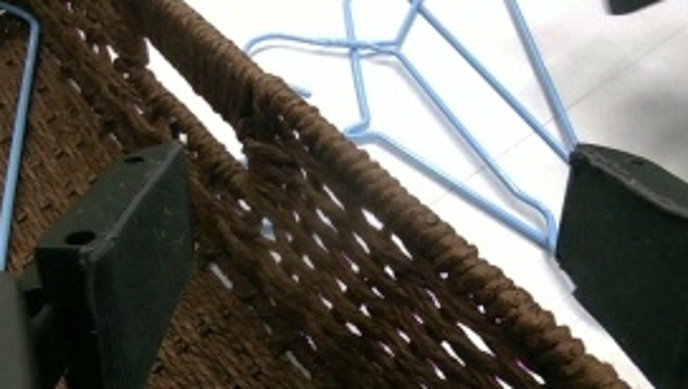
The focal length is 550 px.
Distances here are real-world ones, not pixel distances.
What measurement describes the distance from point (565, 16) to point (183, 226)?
0.409 meters

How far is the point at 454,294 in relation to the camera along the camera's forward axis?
135 millimetres

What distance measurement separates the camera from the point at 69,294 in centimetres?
7.4

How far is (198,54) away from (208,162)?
0.149 ft

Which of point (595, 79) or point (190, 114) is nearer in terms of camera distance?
point (190, 114)

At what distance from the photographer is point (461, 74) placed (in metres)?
0.367

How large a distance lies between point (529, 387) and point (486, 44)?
0.312 m

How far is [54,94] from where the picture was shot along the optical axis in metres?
0.299

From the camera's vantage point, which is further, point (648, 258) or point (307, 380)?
point (307, 380)

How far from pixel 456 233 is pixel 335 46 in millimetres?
260

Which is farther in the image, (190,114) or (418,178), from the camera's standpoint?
(418,178)

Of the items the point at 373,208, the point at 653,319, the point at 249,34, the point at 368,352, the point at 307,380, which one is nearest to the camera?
the point at 653,319

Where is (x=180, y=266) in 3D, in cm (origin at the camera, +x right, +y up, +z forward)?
(-3.1, -1.4, 10.4)

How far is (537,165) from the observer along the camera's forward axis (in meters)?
0.322

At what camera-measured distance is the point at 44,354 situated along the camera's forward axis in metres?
0.071

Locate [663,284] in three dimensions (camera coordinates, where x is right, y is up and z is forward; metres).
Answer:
(0.050, -0.014, 0.085)

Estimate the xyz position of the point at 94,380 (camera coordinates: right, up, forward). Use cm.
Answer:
(-3.6, -2.7, 7.8)

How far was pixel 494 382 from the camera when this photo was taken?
13.6 cm

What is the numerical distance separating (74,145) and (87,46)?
51 millimetres

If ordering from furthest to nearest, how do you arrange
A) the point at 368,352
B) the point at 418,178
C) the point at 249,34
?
the point at 249,34 → the point at 418,178 → the point at 368,352

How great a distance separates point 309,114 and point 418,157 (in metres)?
0.162

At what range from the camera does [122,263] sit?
7.8cm

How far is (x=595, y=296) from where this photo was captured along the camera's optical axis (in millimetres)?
104
